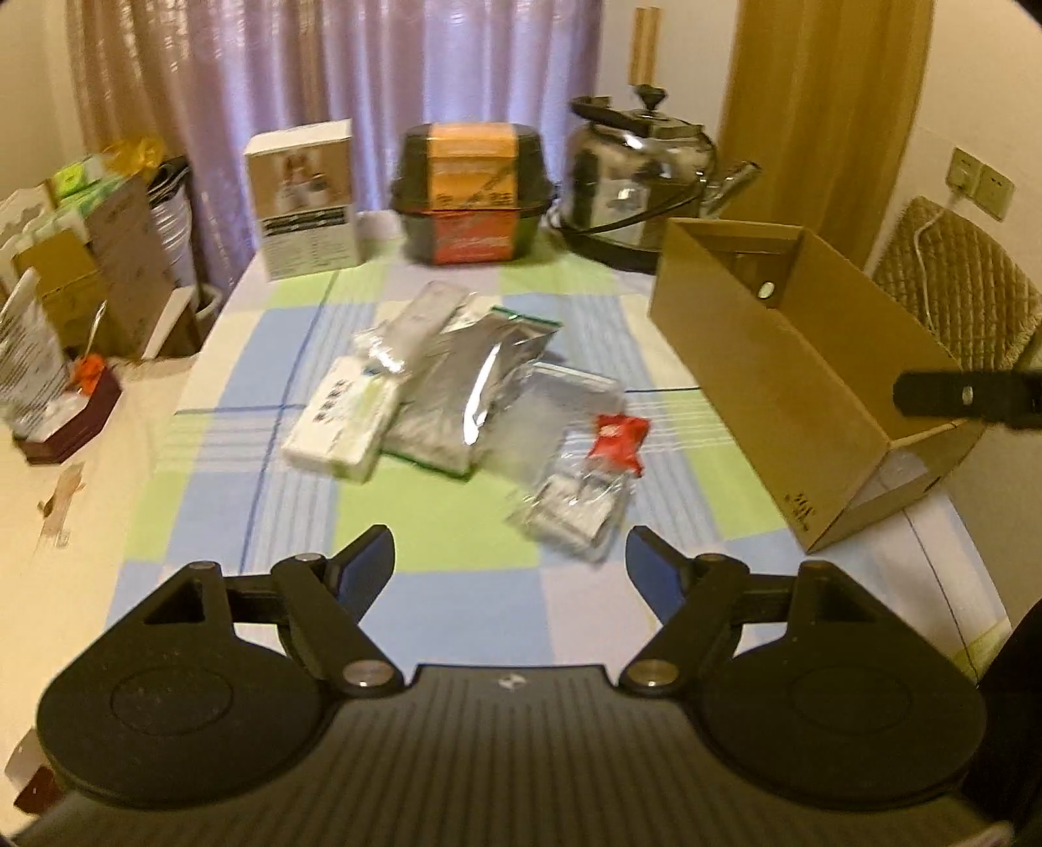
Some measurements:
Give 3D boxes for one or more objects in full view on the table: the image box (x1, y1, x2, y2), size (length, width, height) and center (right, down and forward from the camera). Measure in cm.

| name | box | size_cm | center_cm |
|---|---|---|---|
| clear plastic packet | [509, 429, 632, 562] | [11.2, 7.2, 1.7] | [4.8, 4.8, 36.4] |
| clear plastic packet | [383, 307, 559, 476] | [17.0, 9.0, 5.6] | [-4.4, -4.0, 41.3] |
| clear plastic packet | [479, 362, 625, 487] | [12.1, 7.5, 3.9] | [1.9, -1.1, 40.2] |

